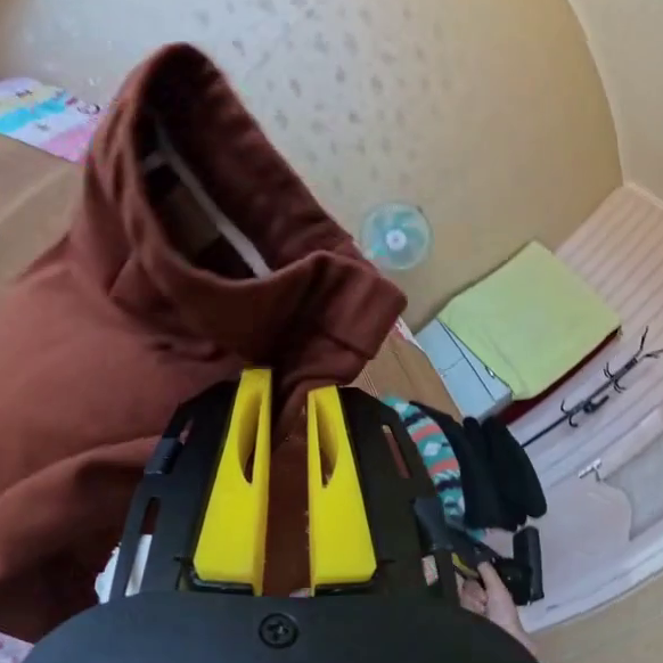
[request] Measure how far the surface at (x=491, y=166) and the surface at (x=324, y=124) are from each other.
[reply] ~1.22 m.
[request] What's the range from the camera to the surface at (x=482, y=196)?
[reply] ~2.13 m.
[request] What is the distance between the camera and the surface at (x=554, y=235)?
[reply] ~2.55 m.
